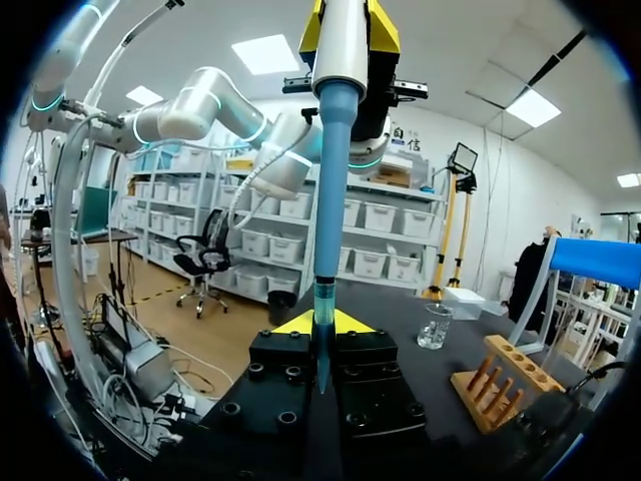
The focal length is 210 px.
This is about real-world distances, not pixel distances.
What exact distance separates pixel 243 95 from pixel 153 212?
2139 millimetres

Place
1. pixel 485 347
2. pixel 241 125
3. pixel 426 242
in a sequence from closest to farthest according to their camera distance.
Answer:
pixel 485 347
pixel 241 125
pixel 426 242

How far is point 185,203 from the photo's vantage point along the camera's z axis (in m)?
2.127

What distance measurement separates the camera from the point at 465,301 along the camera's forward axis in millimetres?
483

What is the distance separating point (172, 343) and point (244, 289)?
1001 mm

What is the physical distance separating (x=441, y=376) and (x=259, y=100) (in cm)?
332.7

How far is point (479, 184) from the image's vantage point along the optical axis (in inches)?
81.79

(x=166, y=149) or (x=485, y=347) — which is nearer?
(x=485, y=347)

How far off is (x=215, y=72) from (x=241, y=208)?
180.0 cm

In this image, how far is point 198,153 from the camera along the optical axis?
207.8 cm

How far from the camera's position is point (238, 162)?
6.785 feet

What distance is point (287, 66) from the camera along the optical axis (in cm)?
176.2

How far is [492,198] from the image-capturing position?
6.732 feet

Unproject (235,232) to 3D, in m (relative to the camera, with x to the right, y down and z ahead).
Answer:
(-0.931, -0.011, 2.089)

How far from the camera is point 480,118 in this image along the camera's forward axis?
1876 millimetres

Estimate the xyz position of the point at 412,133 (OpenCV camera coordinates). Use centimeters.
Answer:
(106.7, -122.2, 221.6)

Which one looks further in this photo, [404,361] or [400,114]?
[400,114]
